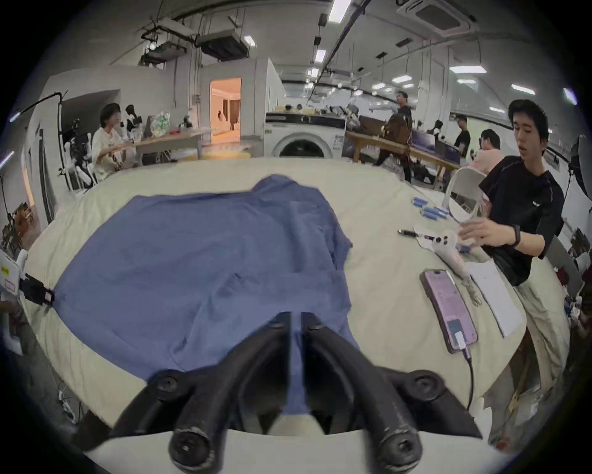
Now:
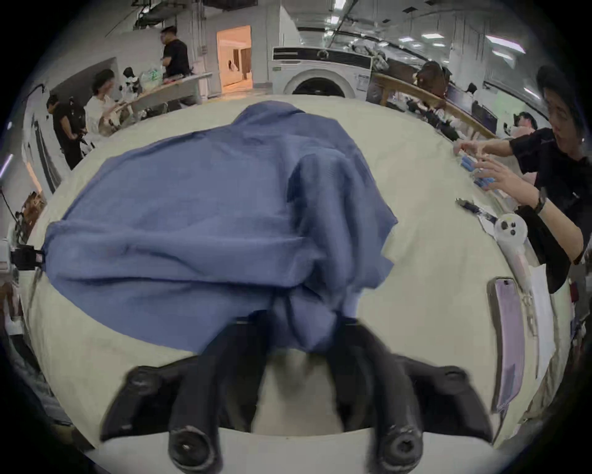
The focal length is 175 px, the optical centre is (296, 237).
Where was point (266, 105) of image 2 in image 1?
[273, 177]
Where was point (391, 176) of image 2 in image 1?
[352, 223]
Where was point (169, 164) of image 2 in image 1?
[211, 214]
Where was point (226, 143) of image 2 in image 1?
[250, 204]
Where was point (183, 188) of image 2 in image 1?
[230, 231]
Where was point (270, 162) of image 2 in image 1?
[282, 219]
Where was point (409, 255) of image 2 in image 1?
[360, 262]
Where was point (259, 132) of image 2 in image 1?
[271, 198]
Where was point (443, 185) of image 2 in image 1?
[389, 223]
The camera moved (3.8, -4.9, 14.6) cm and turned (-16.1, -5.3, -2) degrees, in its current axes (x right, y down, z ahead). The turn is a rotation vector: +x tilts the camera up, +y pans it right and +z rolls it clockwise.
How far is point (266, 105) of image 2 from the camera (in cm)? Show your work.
Same point in image 1: (273, 177)
Lens distortion: too large to triangulate
Depth ≈ 24.7 cm
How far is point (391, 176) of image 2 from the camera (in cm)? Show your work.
Same point in image 1: (352, 223)
Lens distortion: too large to triangulate
Depth ≈ 20.4 cm
